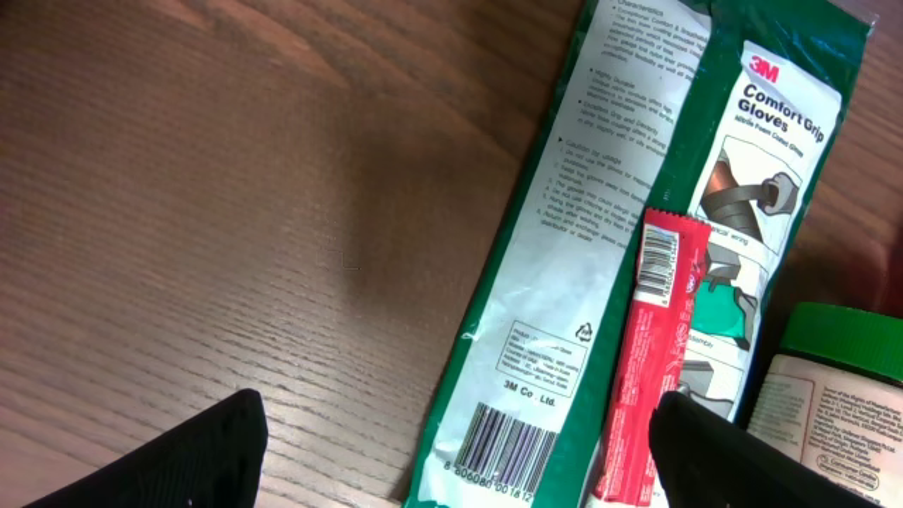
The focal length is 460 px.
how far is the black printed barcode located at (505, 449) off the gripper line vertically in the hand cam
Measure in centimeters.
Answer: down 8 cm
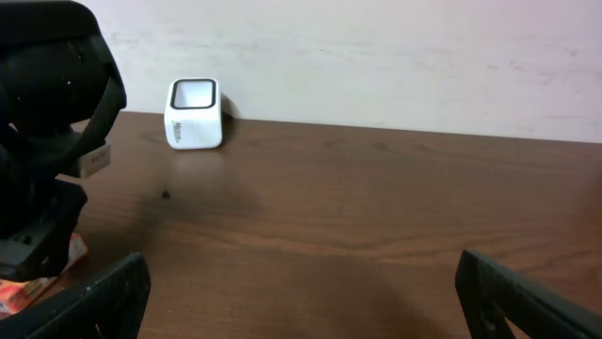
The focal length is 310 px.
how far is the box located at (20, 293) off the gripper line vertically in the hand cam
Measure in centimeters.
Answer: down 12 cm
